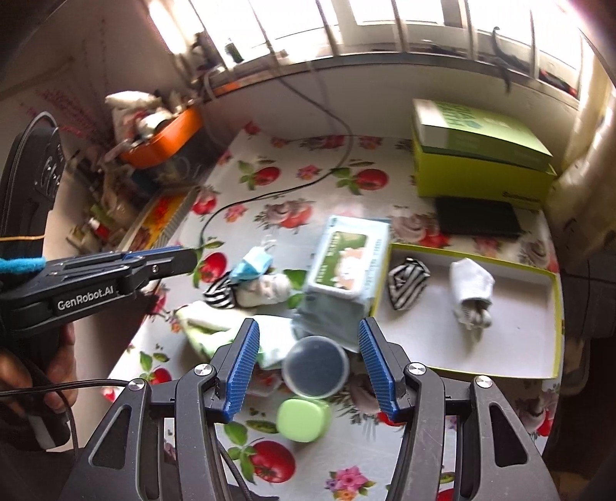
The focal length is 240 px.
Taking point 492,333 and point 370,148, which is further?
point 370,148

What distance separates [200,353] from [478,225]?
0.470m

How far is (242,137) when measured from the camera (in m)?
0.545

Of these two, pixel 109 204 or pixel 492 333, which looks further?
pixel 109 204

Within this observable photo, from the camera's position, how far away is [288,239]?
1.361 ft

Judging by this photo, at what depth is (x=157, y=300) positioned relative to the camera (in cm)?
44.1

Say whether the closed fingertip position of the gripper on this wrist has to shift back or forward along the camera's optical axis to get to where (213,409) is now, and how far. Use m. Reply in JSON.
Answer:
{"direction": "back", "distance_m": 0.065}

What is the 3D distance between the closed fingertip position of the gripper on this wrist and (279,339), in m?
0.167

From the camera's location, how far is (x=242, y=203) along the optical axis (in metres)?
0.510

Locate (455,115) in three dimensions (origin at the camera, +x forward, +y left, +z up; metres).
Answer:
(0.278, -0.243, 0.240)

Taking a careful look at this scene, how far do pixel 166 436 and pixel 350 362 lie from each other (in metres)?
0.350

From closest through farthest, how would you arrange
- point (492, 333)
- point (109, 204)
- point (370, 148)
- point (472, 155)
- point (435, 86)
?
point (492, 333), point (472, 155), point (435, 86), point (370, 148), point (109, 204)

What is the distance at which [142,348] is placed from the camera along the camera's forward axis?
1.266ft

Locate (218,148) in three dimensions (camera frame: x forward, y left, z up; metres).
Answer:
(0.638, 0.277, 0.352)

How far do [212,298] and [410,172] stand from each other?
429 millimetres

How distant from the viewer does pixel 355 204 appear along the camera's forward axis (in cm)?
41.5

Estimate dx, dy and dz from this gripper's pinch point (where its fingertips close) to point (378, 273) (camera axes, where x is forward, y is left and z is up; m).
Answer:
(0.146, -0.084, 0.023)

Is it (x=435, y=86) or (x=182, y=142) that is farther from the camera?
(x=182, y=142)

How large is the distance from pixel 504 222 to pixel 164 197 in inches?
35.20

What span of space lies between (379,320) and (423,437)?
25.7cm

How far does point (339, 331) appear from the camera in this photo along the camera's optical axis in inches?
10.83

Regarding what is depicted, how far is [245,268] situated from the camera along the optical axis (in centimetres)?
32.9

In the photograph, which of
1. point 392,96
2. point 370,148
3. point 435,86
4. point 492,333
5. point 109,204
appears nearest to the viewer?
point 492,333

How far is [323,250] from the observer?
0.993ft

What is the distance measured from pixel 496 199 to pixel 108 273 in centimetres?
51.0

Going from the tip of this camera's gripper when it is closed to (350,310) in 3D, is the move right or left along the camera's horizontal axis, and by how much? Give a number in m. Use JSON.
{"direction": "right", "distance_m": 0.048}

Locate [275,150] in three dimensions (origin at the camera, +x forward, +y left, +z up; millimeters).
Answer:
(582, 85, 299)
